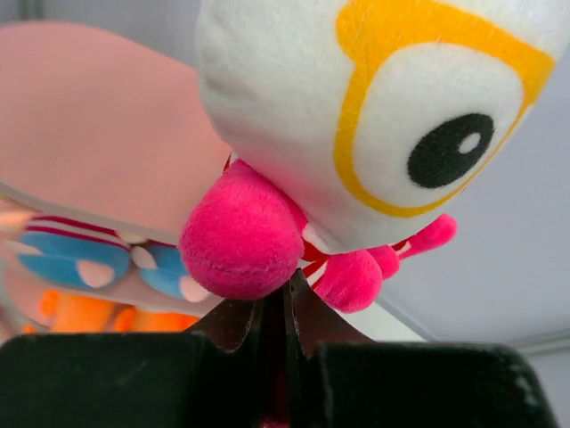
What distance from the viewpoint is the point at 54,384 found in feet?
0.102

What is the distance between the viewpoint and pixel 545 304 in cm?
65.6

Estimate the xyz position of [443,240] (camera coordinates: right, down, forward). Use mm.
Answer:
(130, 19, 286)

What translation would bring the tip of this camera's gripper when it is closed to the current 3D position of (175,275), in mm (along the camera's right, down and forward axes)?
(-101, 36, 185)

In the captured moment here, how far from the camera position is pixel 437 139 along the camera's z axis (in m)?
0.076

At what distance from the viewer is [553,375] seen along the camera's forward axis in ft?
2.188

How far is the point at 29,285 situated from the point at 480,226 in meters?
0.698

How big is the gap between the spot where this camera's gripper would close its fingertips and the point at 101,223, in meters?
0.147

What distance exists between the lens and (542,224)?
1.810ft

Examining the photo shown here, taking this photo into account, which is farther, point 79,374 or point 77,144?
point 77,144

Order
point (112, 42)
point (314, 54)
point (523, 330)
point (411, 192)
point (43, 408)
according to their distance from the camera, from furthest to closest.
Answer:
point (523, 330), point (112, 42), point (411, 192), point (314, 54), point (43, 408)

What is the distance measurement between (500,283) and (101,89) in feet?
2.362

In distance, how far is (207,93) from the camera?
0.078 m

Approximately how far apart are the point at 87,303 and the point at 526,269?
0.707 m

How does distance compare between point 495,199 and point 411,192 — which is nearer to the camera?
point 411,192

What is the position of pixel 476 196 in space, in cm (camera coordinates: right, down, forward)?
(31.3, -3.3, 56.5)

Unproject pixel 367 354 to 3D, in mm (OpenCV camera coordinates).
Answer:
(8, 13, 33)

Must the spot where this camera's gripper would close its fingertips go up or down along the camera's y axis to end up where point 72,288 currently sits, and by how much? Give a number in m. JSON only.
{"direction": "down", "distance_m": 0.049}

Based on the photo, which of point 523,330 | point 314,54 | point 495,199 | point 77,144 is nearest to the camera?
point 314,54

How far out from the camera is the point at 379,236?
0.330 feet

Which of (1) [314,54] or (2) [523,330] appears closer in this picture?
(1) [314,54]

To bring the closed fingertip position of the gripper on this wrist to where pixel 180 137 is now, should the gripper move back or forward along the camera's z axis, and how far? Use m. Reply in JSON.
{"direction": "forward", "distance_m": 0.138}

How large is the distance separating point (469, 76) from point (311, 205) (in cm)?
4.7

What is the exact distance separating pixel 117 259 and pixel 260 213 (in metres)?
0.275

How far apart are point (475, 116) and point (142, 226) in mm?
214

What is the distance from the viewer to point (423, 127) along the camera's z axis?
7.4 cm

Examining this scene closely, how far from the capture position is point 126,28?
608mm
